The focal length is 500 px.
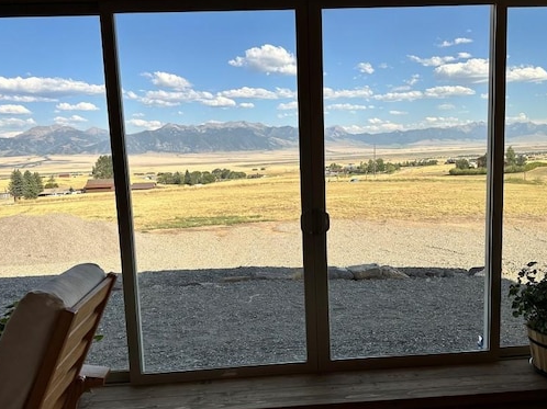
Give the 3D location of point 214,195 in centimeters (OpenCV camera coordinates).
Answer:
(-36, -5, 302)

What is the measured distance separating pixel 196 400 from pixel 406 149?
6.37 feet

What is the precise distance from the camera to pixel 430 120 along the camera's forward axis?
9.89ft

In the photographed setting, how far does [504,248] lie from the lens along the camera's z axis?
10.4ft

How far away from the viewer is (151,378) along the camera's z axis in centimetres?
303

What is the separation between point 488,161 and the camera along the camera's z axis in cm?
307

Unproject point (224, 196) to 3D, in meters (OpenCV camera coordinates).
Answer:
(-0.30, -0.05, 3.02)

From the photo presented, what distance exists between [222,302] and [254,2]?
1.79 meters

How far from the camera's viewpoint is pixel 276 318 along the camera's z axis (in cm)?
313

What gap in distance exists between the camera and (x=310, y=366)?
3097 millimetres

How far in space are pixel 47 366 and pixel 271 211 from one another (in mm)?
1681

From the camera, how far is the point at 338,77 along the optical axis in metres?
2.97

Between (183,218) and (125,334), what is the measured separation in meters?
0.82

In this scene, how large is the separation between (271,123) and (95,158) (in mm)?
1058

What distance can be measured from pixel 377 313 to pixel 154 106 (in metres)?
1.87

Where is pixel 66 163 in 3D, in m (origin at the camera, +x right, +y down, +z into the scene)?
(-1.22, -0.24, 2.96)

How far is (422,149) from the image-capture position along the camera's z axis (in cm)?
303

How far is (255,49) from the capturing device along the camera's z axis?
293 centimetres
